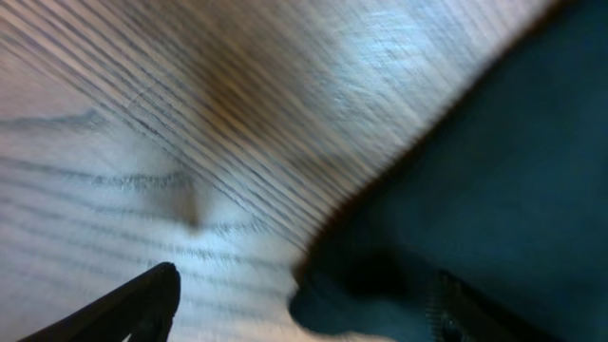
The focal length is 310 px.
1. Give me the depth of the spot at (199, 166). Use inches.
It's roughly 4.1 in from the lens.
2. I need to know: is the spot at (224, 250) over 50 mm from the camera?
yes
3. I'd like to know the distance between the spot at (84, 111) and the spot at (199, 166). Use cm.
My estimate is 3.7 cm.
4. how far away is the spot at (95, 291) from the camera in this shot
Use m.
0.117 m from the camera.
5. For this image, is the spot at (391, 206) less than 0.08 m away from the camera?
no
